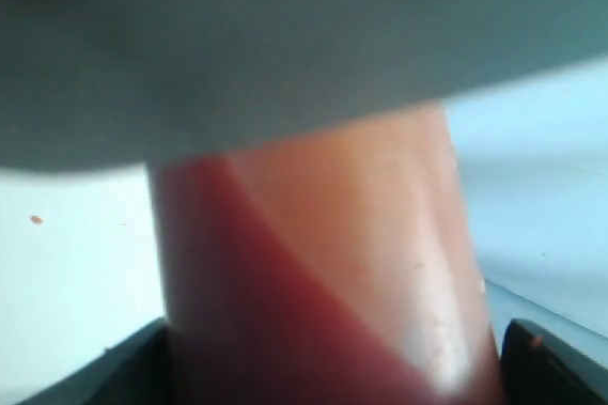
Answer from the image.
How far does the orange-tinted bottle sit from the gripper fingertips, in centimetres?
3.8 cm.

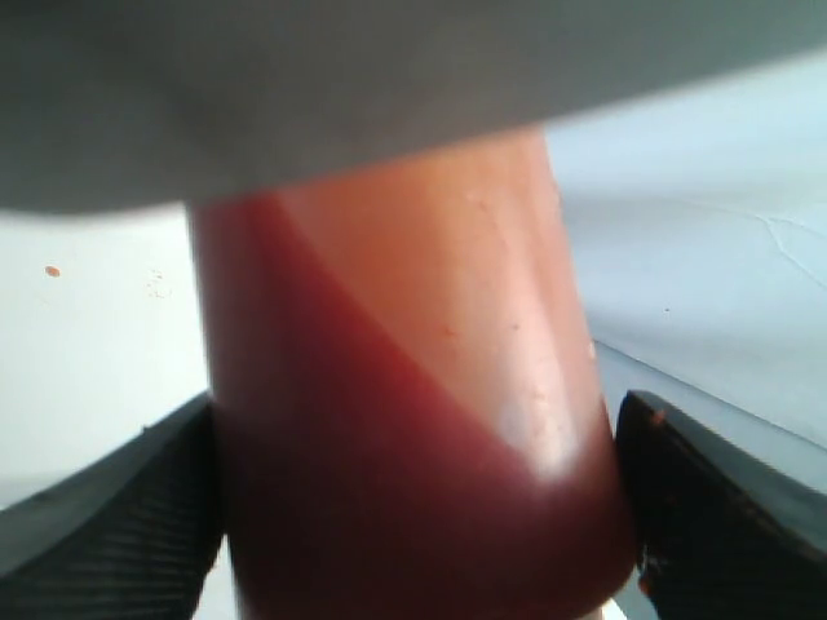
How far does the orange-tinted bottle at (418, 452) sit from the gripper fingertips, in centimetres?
3.3 cm.

